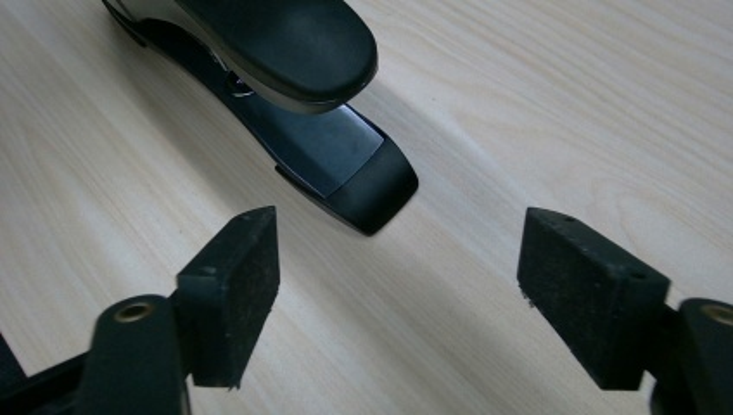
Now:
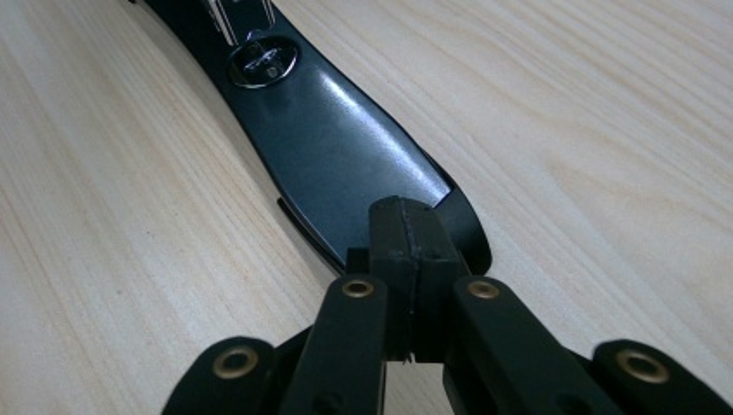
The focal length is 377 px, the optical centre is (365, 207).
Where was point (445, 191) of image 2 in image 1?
[380, 141]
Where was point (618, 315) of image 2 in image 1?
[501, 207]
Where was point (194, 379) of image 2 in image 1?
on the gripper
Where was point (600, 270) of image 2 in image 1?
[490, 181]
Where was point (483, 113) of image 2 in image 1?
[410, 85]
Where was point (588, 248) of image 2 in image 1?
[482, 167]
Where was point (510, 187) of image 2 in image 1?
[430, 134]
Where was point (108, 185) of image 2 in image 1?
[160, 166]
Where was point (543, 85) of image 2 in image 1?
[452, 60]
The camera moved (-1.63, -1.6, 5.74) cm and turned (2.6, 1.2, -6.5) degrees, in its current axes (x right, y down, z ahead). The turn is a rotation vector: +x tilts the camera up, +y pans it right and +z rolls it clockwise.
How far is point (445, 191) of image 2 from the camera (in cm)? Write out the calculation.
Match in image 1: (380, 141)
Lens distortion: small
With the camera's turn undone = (380, 141) rotated by (-2.6, -1.2, 6.5) degrees = (378, 160)
Parallax in x = 378 - 445 = -67 px
Pixels from centre = 378 - 365 = 13 px
Depth = (focal length * move right - pixels from centre * move ahead) / parallax = (377 * (-1.63) - 13 * 5.74) / (-67) = (-614.51 - 74.62) / (-67) = -689.13 / (-67) = 10.3 cm
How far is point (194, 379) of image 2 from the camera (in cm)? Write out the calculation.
Match in image 1: it moves with the camera, so can't triangulate
Depth ~ 5.5 cm
